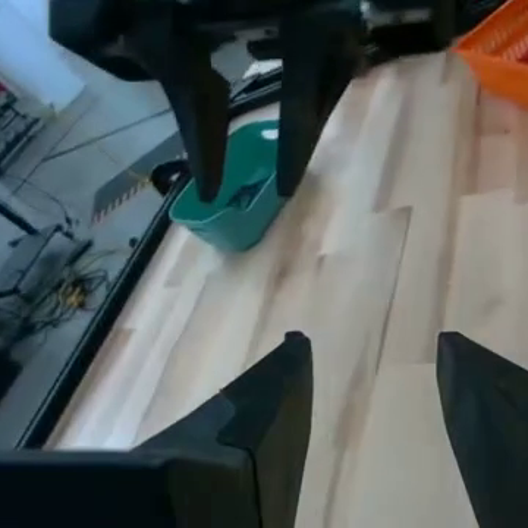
Question: Which way to the teal basket at (229, 222) from the tool tip, left or right? Reply in plain English.
Answer: From what I can see, left.

Question: How far must the jaws travel forward to reach the level of the teal basket at (229, 222)? Report lengths in inches. Reply in plain English.
Answer: The teal basket at (229, 222) is 14.5 inches ahead.

